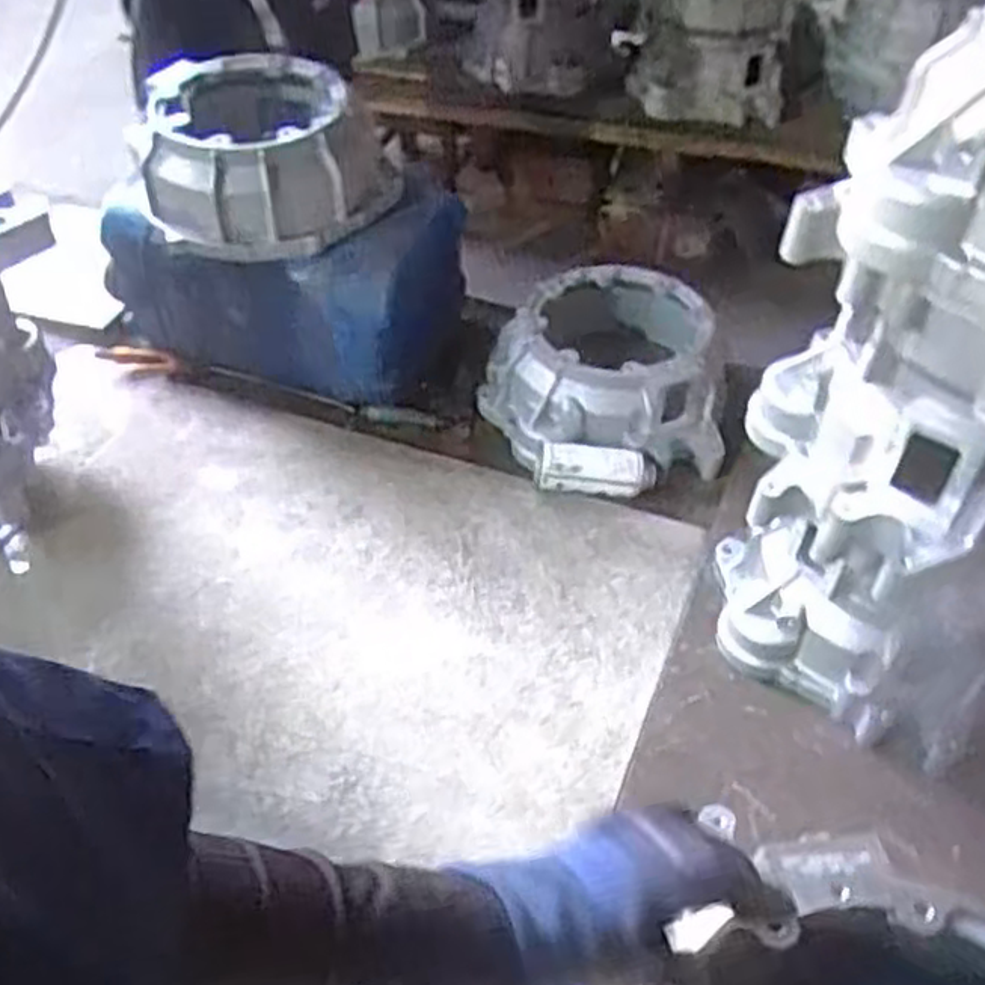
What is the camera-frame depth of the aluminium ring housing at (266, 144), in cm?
128.0
